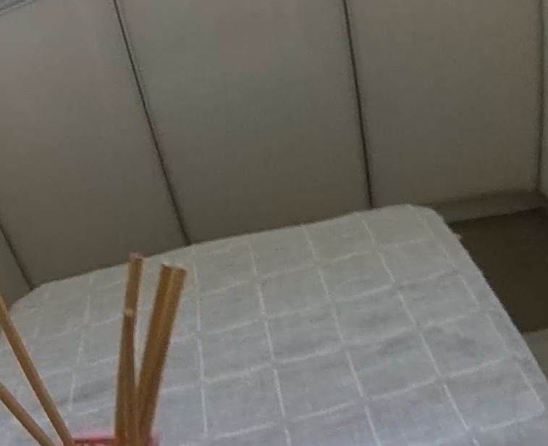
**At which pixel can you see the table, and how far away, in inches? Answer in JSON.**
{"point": [368, 339], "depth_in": 19.8}

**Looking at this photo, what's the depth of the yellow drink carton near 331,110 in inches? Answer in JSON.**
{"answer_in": null}

